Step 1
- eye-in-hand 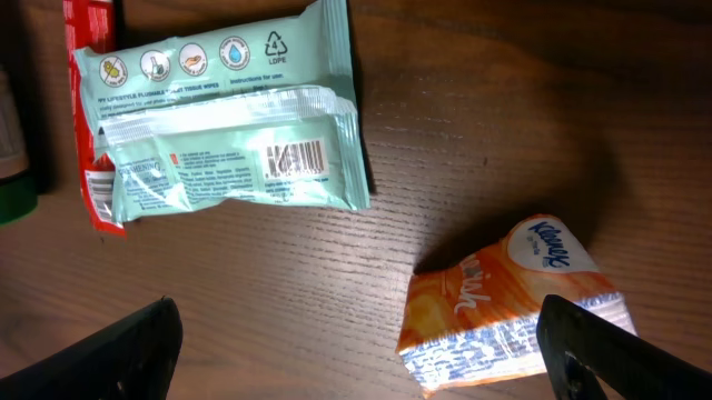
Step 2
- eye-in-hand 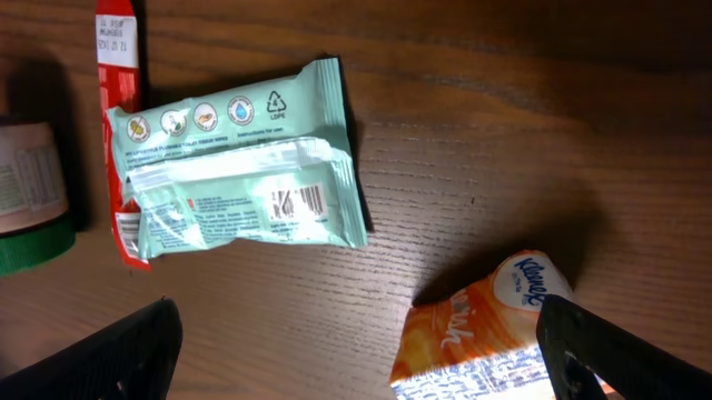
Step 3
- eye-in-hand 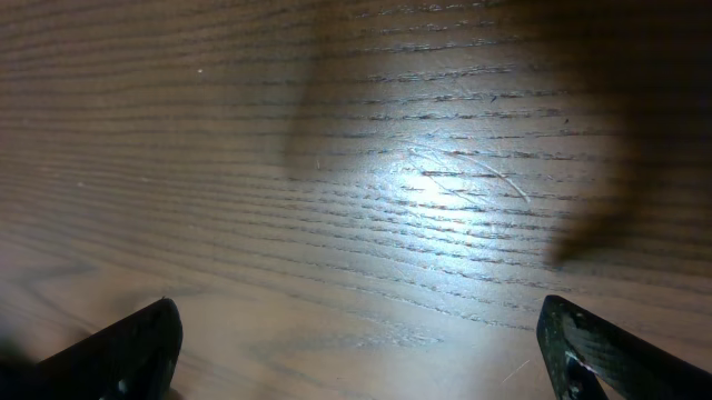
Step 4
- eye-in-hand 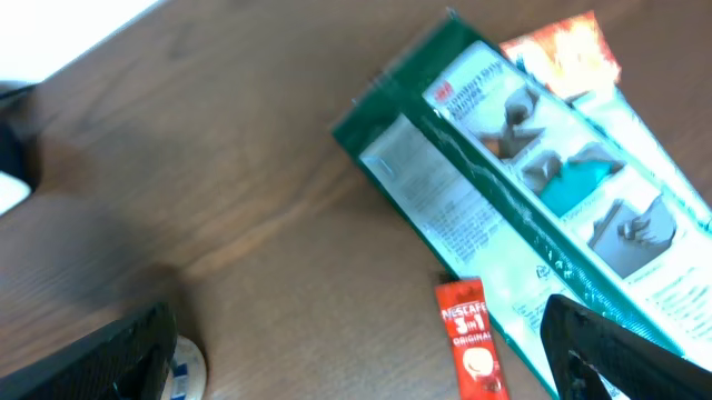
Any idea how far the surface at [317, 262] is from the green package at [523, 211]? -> 15.7 centimetres.
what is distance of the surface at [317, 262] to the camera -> 29.1 centimetres.
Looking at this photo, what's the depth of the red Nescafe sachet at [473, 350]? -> 23.1 centimetres.
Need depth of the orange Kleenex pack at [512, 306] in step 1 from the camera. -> 11.5 centimetres.
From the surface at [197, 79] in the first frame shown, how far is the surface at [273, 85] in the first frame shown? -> 3.3 centimetres.
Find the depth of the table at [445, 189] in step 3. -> 10.1 centimetres.
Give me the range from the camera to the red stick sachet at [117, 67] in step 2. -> 19.0 centimetres.
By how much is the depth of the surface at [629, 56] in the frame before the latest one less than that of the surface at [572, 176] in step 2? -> 7.3 centimetres.
